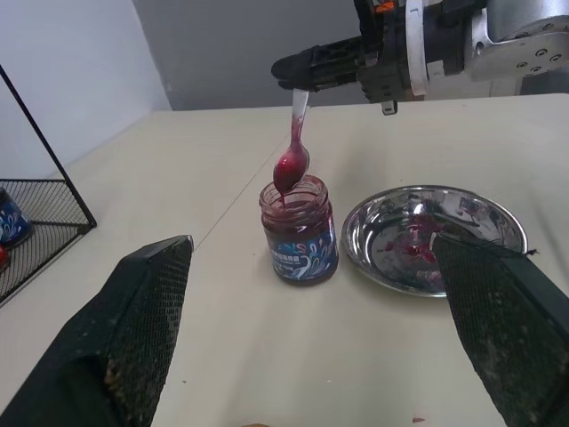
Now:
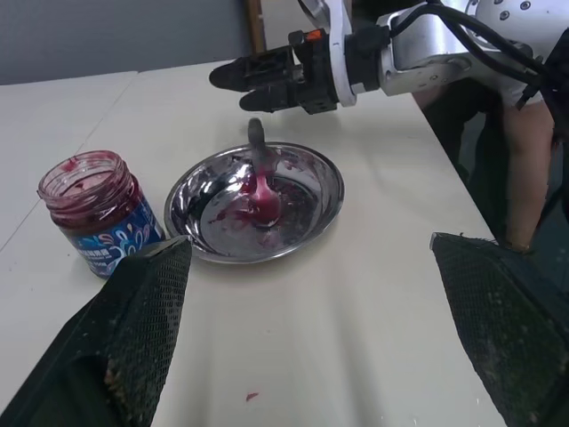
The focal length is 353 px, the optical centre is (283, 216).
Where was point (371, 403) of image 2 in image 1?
out of view
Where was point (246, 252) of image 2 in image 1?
[414, 285]
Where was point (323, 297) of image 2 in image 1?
hidden
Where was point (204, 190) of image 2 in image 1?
[379, 220]
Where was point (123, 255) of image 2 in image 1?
[308, 264]
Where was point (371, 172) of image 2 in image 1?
[555, 232]
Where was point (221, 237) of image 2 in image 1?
[390, 267]
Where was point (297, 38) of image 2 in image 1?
moved
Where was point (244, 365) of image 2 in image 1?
[406, 389]
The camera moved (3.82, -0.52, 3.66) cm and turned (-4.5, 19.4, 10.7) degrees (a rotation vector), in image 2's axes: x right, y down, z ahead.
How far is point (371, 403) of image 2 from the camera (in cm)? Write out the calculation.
Same point in image 1: out of view, so can't triangulate
Estimated depth: about 17.7 cm
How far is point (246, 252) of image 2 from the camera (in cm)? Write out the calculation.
Same point in image 1: (414, 285)
Lens distortion: small
Corrected for the turn = (414, 285) rotated by (4.5, -19.4, -10.7) degrees = (296, 240)
Disparity in x = 296 - 246 = 50 px
Pixels from centre = 296 - 283 = 13 px
Depth = (focal length * move right - pixels from centre * move ahead) / disparity = (353 * 3.82 - 13 * 3.66) / 50 = (1348.46 - 47.58) / 50 = 1300.88 / 50 = 26.0 cm
